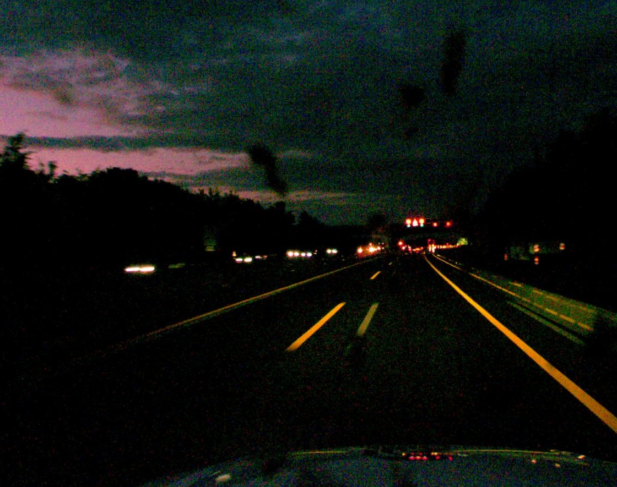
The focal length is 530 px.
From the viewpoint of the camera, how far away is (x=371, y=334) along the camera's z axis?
9245 millimetres

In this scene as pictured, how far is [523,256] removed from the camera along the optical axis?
34.8 metres

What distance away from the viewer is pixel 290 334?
952 centimetres

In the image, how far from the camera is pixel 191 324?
37.3 ft

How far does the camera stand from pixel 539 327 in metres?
8.98

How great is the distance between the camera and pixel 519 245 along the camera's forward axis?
114ft

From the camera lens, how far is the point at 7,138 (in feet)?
229

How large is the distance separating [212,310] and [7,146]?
65.0m

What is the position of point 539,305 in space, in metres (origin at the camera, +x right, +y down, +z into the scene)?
(5.00, 1.35, 10.79)

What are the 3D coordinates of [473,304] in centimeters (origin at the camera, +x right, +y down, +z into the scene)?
(427, 155, 1312)

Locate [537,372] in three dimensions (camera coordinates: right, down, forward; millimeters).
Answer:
(2789, 1561, 6085)

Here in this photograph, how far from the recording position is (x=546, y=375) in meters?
6.01

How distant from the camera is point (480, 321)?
33.3ft
